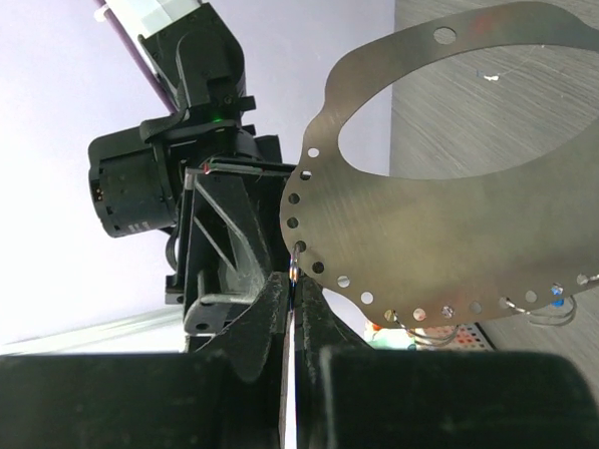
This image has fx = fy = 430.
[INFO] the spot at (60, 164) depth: 774 mm
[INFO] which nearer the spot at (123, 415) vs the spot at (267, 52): the spot at (123, 415)
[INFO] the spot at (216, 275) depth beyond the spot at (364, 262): 75 mm
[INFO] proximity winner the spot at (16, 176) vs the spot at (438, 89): the spot at (438, 89)
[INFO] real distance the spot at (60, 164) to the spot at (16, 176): 82 mm
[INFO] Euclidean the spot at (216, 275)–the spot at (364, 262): 101 mm
